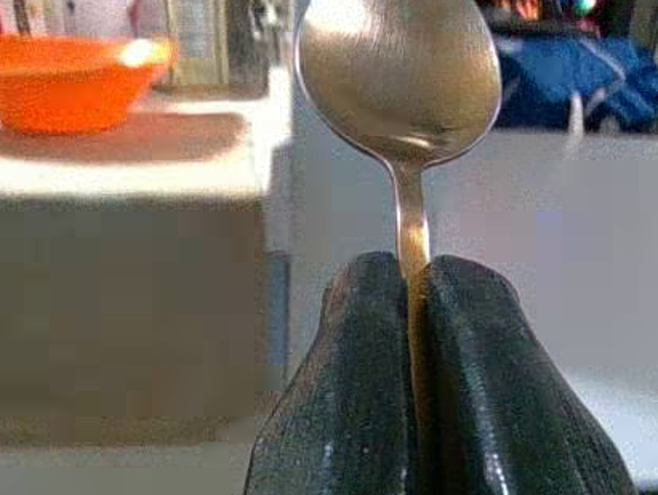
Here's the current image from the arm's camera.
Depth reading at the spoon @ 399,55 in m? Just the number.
0.131

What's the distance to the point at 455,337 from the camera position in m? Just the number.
0.074

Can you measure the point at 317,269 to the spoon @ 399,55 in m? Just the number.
0.271

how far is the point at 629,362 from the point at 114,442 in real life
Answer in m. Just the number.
0.340

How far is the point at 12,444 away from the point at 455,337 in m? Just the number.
0.446

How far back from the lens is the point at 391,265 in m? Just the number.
0.098

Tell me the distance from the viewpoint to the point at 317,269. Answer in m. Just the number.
0.396

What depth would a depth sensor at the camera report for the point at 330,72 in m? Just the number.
0.132

